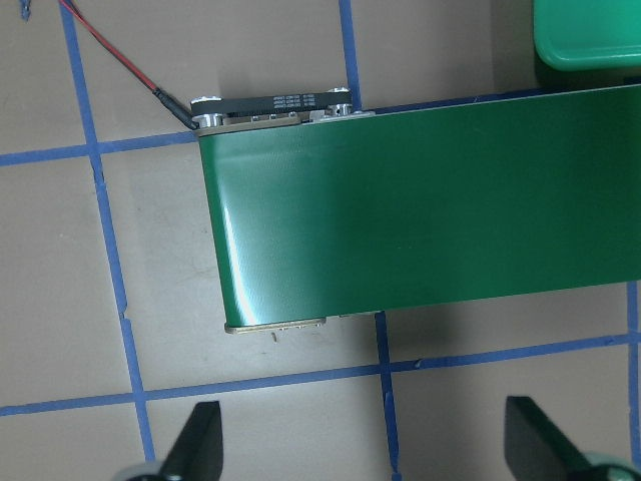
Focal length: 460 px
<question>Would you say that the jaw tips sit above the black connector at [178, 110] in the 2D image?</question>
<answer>no</answer>
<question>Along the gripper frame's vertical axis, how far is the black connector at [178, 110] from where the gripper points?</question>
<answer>14.4 centimeters up</answer>
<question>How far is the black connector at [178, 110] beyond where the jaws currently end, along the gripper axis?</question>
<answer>26.5 centimeters</answer>
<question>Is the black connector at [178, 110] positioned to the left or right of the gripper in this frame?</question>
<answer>left</answer>
